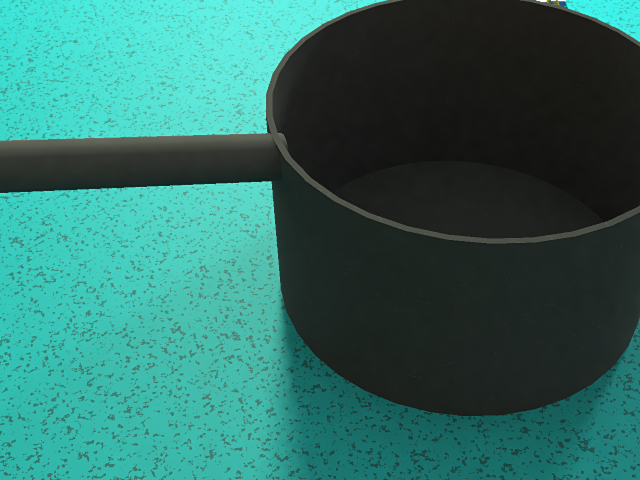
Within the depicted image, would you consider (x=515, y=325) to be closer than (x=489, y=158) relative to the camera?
Yes

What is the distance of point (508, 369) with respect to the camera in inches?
18.60

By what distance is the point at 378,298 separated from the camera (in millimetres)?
458

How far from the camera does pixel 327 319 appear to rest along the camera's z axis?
495mm

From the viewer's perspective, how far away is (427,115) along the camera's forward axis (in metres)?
0.611

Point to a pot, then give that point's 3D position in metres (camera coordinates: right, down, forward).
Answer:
(439, 160), at (0.073, -0.048, 0.633)

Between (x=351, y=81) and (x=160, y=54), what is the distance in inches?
8.18

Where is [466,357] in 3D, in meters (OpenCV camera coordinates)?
(0.066, 0.053, 0.467)

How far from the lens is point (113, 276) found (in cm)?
56.8

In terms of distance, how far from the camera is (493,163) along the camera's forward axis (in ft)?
2.063

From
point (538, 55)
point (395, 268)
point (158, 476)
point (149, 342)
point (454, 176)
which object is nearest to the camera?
point (395, 268)

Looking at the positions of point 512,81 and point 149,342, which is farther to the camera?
point 512,81

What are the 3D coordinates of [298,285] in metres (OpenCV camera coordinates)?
(-0.010, 0.022, 0.506)

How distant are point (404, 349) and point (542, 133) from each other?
0.629ft

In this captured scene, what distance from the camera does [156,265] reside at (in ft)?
1.884

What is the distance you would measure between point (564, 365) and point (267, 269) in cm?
17.3

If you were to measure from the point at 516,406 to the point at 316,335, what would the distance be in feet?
0.334

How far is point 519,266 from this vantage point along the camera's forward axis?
0.426m
